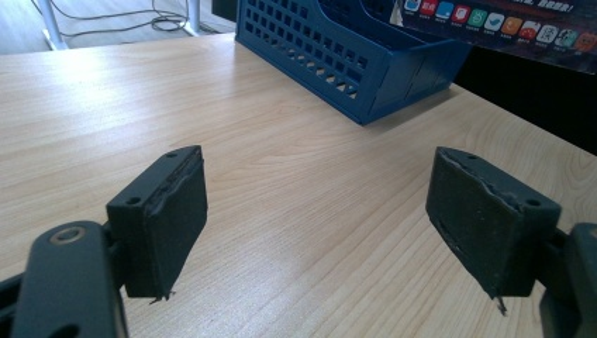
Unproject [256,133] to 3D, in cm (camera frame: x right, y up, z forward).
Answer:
(-4.2, 3.6, 30.7)

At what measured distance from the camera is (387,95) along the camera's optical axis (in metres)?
0.355

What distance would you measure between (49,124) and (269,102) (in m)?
0.207

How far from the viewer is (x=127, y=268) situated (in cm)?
7.1

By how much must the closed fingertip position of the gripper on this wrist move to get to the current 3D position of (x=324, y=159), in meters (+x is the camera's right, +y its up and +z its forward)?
(0.021, 0.004, 0.190)

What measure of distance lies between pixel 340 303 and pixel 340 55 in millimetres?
265

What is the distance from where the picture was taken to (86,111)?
0.910 ft

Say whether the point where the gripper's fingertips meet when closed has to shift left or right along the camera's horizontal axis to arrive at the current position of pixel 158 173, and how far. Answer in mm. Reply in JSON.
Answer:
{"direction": "left", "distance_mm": 42}

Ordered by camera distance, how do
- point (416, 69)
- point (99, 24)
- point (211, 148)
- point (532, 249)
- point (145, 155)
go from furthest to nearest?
point (99, 24), point (416, 69), point (211, 148), point (145, 155), point (532, 249)

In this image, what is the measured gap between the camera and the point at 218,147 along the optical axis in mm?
280

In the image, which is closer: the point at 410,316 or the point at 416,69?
the point at 410,316

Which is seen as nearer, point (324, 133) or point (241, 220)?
point (241, 220)

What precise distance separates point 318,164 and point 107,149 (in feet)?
0.595

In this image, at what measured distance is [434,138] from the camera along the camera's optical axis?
373 mm

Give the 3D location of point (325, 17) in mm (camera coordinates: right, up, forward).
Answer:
(31, 171, 344)

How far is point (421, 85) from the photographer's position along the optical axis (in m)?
0.413

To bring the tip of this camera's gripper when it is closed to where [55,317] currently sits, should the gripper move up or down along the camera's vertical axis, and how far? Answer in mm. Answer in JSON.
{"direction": "down", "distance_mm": 28}

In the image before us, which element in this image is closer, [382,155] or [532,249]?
[532,249]

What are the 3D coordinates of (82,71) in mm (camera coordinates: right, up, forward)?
(-231, 105, 324)

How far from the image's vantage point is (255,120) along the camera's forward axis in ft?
1.059

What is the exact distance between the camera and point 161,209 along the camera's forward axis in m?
0.073

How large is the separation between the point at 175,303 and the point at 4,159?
6.82 inches

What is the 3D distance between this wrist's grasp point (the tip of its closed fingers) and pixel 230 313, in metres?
0.120

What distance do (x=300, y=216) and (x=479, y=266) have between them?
167 mm

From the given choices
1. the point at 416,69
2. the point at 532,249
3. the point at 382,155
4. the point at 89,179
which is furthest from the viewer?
the point at 416,69

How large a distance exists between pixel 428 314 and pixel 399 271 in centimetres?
3.3

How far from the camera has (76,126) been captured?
262mm
